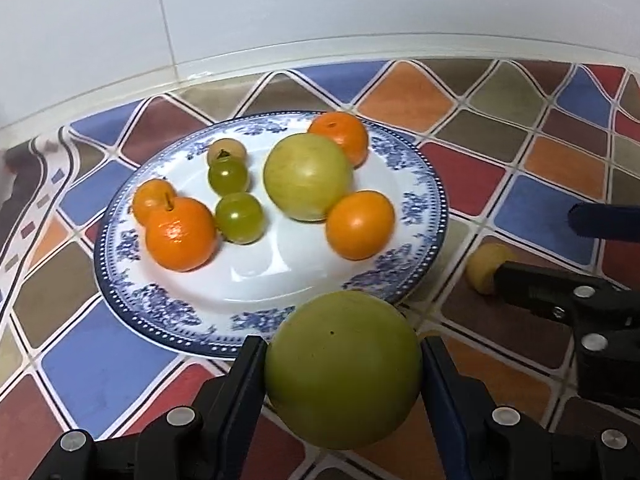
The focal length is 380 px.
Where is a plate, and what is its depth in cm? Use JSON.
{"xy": [203, 312], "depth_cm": 17.2}
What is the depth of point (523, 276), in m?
0.138
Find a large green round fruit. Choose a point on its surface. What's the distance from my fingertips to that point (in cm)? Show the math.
Where the fingertips would meet: pixel (341, 346), depth ~ 13.1 cm
Large green round fruit: pixel (345, 362), depth ~ 9.4 cm
Forward = object depth - fingertip depth = 9.4 - 13.1 = -3.7 cm
Right of the fingertips ~ 0.1 cm
Down from the fingertips ~ -0.6 cm
Straight-line distance = sqrt(forward**2 + right**2 + down**2) = sqrt((-3.7)**2 + 0.1**2 + (-0.6)**2) = 3.7 cm
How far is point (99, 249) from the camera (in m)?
0.196
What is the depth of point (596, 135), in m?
0.305
